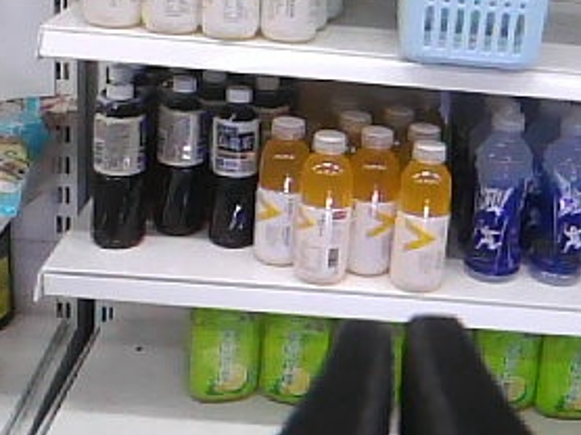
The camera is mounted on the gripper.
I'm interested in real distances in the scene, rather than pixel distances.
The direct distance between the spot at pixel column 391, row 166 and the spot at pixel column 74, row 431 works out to 0.55 m.
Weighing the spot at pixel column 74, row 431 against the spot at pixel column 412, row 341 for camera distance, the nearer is the spot at pixel column 412, row 341.
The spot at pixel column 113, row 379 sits 1.52 m from the camera.
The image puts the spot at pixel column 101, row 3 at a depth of 1.15 m.
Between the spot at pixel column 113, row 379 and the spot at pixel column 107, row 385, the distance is 0.02 m.
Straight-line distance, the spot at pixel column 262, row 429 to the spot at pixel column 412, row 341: 1.34 m.
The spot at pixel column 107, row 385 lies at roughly 1.50 m from the camera.
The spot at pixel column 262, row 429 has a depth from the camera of 1.42 m.
